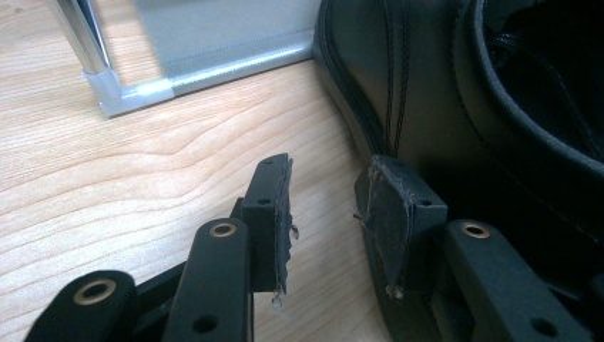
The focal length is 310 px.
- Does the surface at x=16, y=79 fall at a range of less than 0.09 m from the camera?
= no
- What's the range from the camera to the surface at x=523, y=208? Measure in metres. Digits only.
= 0.07
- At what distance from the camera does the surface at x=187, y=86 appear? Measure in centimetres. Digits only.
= 17
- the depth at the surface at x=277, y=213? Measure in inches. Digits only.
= 3
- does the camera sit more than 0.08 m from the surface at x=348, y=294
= yes
